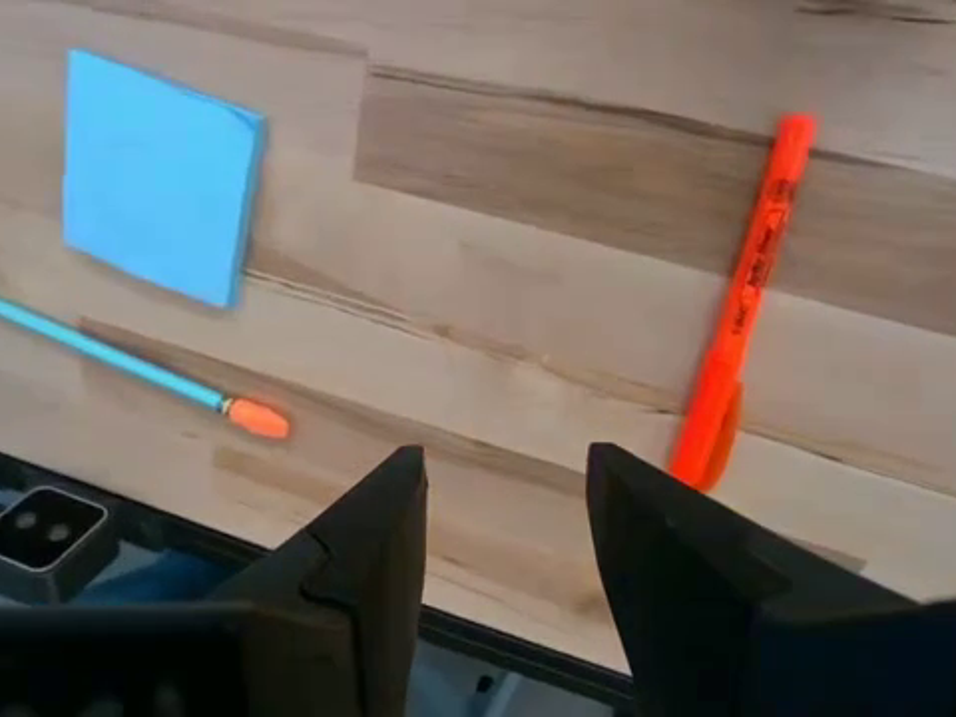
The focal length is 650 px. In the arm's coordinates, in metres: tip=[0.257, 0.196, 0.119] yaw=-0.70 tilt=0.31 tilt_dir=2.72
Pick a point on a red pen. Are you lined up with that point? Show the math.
Red pen: at (743, 299)
Spot straight below the gripper: (597, 263)
Gap right in the image ≈ 0.047 m
Gap up in the image ≈ -0.008 m
Image right, in the arm's axes = (cos(yaw), sin(yaw)) = (cos(-0.70), sin(-0.70)) = (0.765, -0.644)
Image up, in the arm's axes = (-sin(yaw), cos(yaw)) = (0.644, 0.765)
Move = gap right · image right + gap up · image up = 0.047 · (0.765, -0.644) + (-0.008) · (0.644, 0.765) = (0.031, -0.036) m
Goal = tip + move = (0.257, 0.196) + (0.031, -0.036) = (0.288, 0.160) m
Length of the move = √(0.031² + (-0.036)²) = 0.048 m
Lined up (within 0.02 m)? 0.048 ≥ 0.02, so no
